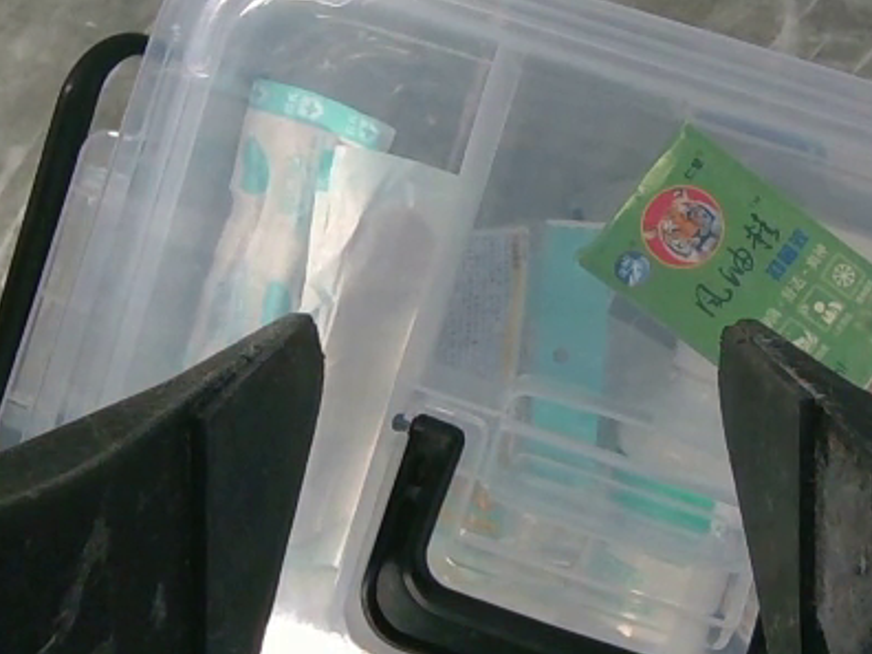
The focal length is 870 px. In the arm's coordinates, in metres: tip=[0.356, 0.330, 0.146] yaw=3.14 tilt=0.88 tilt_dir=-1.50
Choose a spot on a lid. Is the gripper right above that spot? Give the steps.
Lid: pixel (518, 371)
Going straight down, the gripper lands at: (541, 322)
Gap right in the picture ≈ -0.004 m
Gap up in the picture ≈ -0.009 m
Picture right, in the arm's axes = (cos(yaw), sin(yaw)) = (cos(3.14), sin(3.14)) = (-1.000, 0.002)
Picture up, in the arm's axes = (-sin(yaw), cos(yaw)) = (-0.002, -1.000)
Move = gap right × picture right + gap up × picture up = -0.004 × (-1.000, 0.002) + (-0.009) × (-0.002, -1.000) = (0.004, 0.009) m
New position = tip + move = (0.356, 0.330) + (0.004, 0.009) = (0.360, 0.339) m
Length of the move = √(0.004² + 0.009²) = 0.010 m
Lined up (within 0.02 m)? 0.010 < 0.02, so yes
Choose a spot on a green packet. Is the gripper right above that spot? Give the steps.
Green packet: pixel (754, 271)
Going straight down, the gripper lands at: (541, 322)
Gap right in the picture ≈ 0.040 m
Gap up in the picture ≈ 0.009 m
Picture right, in the arm's axes = (cos(yaw), sin(yaw)) = (cos(3.14), sin(3.14)) = (-1.000, 0.002)
Picture up, in the arm's axes = (-sin(yaw), cos(yaw)) = (-0.002, -1.000)
Move = gap right × picture right + gap up × picture up = 0.040 × (-1.000, 0.002) + 0.009 × (-0.002, -1.000) = (-0.040, -0.009) m
New position = tip + move = (0.356, 0.330) + (-0.040, -0.009) = (0.316, 0.321) m
Length of the move = √((-0.040)² + (-0.009)²) = 0.041 m
Lined up (within 0.02 m)? 0.041 ≥ 0.02, so no
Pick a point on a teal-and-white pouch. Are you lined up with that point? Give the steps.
Teal-and-white pouch: pixel (282, 227)
Going straight down, the gripper lands at: (541, 322)
Gap right in the picture ≈ -0.048 m
Gap up in the picture ≈ 0.017 m
Picture right, in the arm's axes = (cos(yaw), sin(yaw)) = (cos(3.14), sin(3.14)) = (-1.000, 0.002)
Picture up, in the arm's axes = (-sin(yaw), cos(yaw)) = (-0.002, -1.000)
Move = gap right × picture right + gap up × picture up = -0.048 × (-1.000, 0.002) + 0.017 × (-0.002, -1.000) = (0.048, -0.017) m
New position = tip + move = (0.356, 0.330) + (0.048, -0.017) = (0.404, 0.313) m
Length of the move = √(0.048² + (-0.017)²) = 0.051 m
Lined up (within 0.02 m)? 0.051 ≥ 0.02, so no
